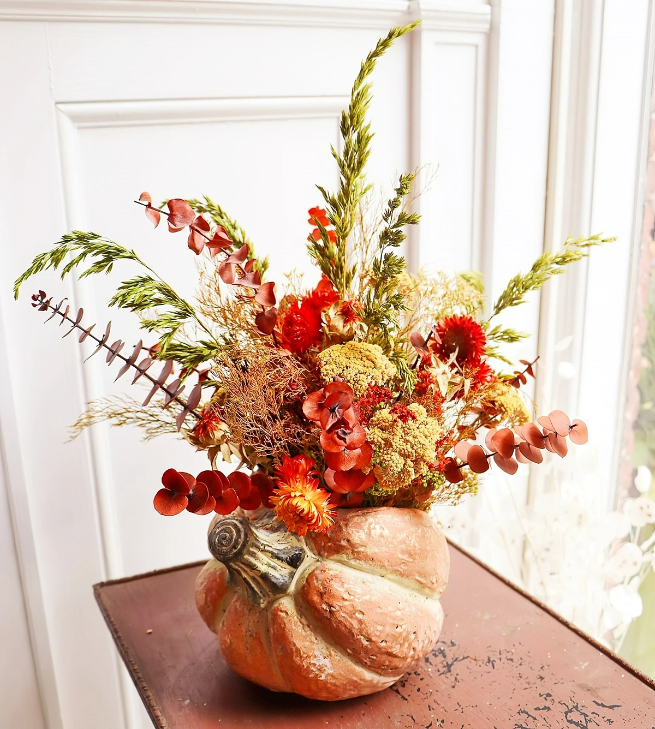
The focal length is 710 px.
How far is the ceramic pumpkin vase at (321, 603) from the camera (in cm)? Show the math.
Endpoints: (195, 584), (447, 584)
Physical size ≈ 26.1 cm
Apparent size = 447 - 195 = 252 px
Distance from the camera = focal length × physical size / apparent size = 710 × 26.1 / 252 = 73.5 cm
